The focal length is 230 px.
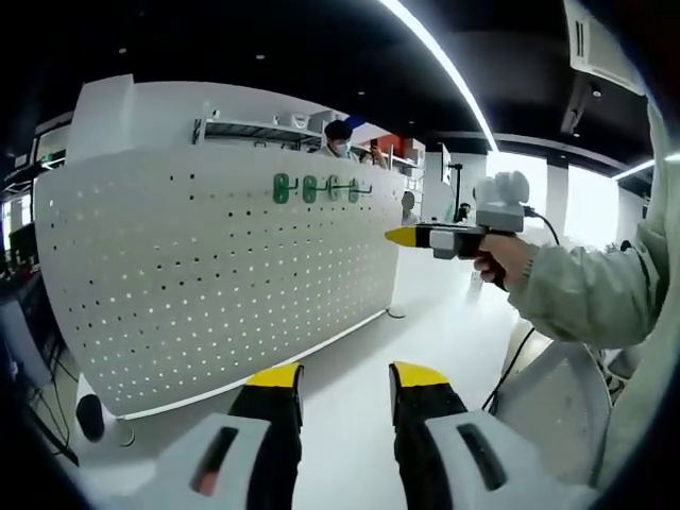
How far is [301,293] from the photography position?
37.7 cm

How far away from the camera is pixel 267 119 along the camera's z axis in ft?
8.21

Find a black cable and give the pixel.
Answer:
(510, 367)

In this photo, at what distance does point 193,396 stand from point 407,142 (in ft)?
18.04

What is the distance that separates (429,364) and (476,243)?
280 mm

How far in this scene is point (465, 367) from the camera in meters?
0.38

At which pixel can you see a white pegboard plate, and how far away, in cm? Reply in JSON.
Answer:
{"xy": [213, 287], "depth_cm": 26.1}

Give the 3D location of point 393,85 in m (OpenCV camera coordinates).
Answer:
(0.789, -2.743, 2.702)

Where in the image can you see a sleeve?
[595, 287]

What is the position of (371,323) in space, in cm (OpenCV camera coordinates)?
(7.0, 16.2, 55.3)

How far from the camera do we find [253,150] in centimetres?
25.4

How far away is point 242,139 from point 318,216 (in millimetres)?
2725

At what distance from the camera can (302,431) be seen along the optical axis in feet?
0.81

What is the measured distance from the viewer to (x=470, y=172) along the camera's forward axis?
16.354ft

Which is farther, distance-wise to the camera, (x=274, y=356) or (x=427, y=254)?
(x=427, y=254)

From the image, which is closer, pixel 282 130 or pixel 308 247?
pixel 308 247

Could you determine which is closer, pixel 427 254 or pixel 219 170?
pixel 219 170

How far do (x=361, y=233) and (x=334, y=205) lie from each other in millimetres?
100

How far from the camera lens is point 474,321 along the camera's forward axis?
55.3 cm

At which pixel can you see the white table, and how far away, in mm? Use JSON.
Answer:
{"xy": [446, 319], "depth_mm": 573}

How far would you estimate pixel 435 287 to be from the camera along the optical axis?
0.79 meters
